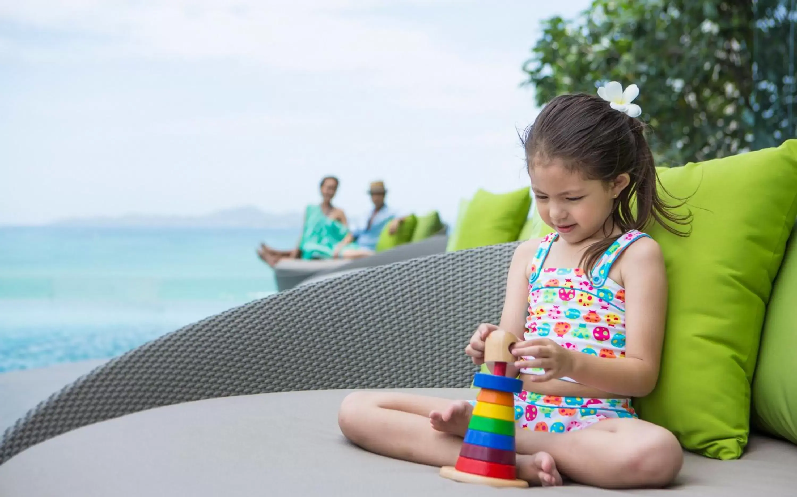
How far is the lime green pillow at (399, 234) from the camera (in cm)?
589.1
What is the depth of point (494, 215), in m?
3.04
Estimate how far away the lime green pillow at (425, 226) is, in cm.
565.2
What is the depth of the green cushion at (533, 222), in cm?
171.6
